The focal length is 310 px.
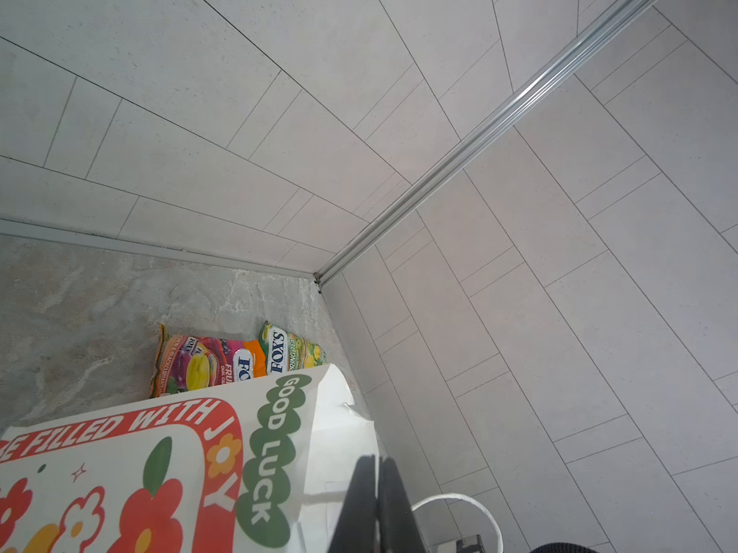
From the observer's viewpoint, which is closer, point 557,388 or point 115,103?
point 115,103

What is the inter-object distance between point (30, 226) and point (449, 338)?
696 millimetres

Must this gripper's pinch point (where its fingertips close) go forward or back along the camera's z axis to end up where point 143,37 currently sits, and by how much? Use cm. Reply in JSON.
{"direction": "forward", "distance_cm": 23.2}

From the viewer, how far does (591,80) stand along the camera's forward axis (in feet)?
1.94

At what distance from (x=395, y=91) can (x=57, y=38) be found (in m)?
0.39

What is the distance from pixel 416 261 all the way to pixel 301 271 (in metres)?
0.29

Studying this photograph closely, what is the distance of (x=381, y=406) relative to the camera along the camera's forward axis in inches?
29.86

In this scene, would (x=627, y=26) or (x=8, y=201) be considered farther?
(x=627, y=26)

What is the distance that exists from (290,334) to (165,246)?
25.8 centimetres

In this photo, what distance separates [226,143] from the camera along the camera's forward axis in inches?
17.71

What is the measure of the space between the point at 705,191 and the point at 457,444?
0.60 meters

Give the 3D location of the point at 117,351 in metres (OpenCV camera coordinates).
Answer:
(-0.313, 0.088, 0.385)

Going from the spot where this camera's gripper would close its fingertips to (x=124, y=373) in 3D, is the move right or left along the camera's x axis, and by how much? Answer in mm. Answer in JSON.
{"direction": "left", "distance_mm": 300}

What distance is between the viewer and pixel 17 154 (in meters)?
0.35

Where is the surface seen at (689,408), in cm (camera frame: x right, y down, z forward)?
(50.1, 19.3, 46.8)

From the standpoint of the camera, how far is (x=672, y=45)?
0.54m

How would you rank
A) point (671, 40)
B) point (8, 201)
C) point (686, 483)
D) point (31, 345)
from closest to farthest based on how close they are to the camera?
1. point (31, 345)
2. point (8, 201)
3. point (686, 483)
4. point (671, 40)

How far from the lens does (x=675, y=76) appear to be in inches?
20.78

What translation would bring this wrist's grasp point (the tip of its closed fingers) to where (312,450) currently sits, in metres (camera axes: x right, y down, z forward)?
(-0.025, 0.017, 0.044)

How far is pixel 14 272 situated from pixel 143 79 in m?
0.25

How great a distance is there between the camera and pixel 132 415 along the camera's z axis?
6.85 inches

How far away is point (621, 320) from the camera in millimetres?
526

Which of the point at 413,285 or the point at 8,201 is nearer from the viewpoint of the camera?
the point at 8,201

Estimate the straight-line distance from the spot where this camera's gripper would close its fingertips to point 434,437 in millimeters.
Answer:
668

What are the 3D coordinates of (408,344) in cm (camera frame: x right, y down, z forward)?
(9.5, 15.6, 73.9)

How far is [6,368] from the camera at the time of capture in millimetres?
304

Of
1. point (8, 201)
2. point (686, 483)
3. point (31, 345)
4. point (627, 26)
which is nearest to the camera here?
point (31, 345)
